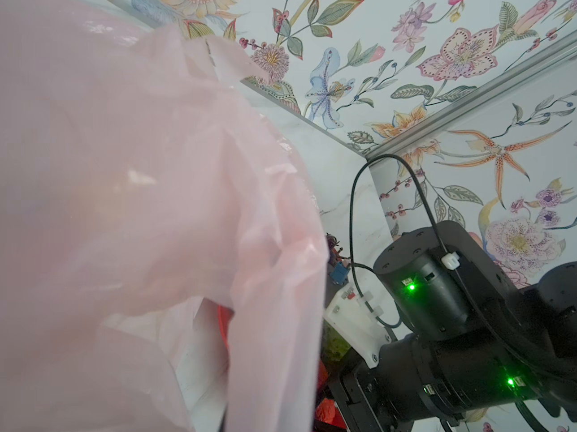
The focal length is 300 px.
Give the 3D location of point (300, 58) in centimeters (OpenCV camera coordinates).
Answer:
(2.3, -30.2, 59.5)

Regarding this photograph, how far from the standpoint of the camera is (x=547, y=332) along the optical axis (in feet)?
0.71

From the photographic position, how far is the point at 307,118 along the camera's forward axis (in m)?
0.75

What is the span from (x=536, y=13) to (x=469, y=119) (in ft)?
0.77

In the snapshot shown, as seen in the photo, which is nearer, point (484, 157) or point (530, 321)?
point (530, 321)

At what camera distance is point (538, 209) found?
2.257 ft

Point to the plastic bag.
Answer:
(44, 184)

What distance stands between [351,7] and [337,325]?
1.667 feet

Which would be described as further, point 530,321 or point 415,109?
point 415,109

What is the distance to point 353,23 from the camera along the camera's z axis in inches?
21.87

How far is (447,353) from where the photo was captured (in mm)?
233

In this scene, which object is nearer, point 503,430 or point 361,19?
point 361,19

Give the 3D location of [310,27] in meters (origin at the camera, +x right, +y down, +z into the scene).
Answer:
(0.040, -0.330, 0.540)

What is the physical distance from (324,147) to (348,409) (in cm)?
52.6

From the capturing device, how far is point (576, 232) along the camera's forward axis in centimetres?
64.7

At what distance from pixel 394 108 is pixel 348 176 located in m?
0.22

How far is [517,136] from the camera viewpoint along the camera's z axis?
28.71 inches

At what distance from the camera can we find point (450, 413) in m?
0.24
